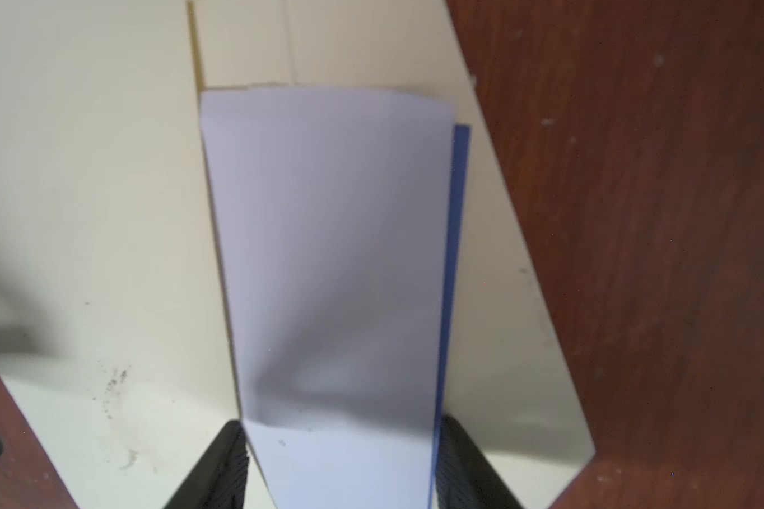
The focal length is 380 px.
Tell me whether the folded white letter located at (329,247) is above or below the gripper axis in the wrist view, and how far. No need to be exact. Reply in plain English.
Shift 49 millimetres up to line up.
what sideways move puts the gripper in line with the folded white letter located at (329,247)? No need to be exact. Reply in plain English.
For the folded white letter located at (329,247): 1 millimetre to the left.
